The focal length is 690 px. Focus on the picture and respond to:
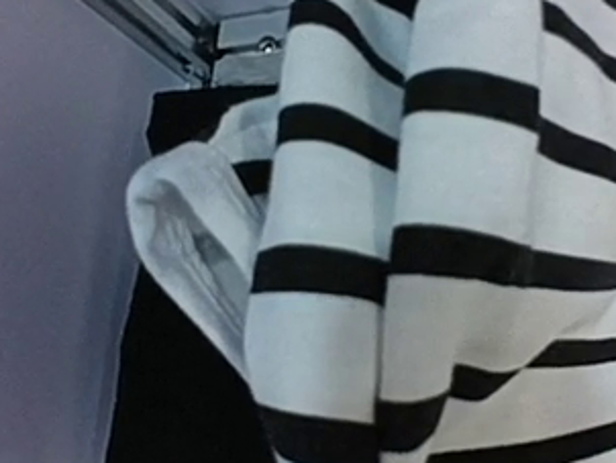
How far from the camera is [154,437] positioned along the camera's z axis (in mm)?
312

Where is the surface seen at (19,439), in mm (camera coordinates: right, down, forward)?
(-138, 102, 307)

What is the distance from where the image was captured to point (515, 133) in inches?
3.04

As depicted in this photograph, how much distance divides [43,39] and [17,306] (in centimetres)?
13.8

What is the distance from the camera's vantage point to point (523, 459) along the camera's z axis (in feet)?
0.509

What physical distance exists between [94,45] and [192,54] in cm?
7.0

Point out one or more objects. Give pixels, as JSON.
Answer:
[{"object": "striped garment", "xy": [561, 266]}]

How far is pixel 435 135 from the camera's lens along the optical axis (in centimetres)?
7.9

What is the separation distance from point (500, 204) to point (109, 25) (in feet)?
1.183

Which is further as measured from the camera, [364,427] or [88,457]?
[88,457]

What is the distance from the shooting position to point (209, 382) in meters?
0.302

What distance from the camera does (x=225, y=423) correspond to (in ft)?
0.960

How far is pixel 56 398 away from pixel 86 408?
0.076 ft

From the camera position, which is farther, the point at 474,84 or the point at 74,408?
the point at 74,408

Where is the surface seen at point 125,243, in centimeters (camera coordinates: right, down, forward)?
(-10.7, 0.8, 39.8)

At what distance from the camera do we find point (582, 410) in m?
0.159

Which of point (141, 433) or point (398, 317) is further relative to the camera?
point (141, 433)

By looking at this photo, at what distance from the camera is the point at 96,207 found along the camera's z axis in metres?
0.376
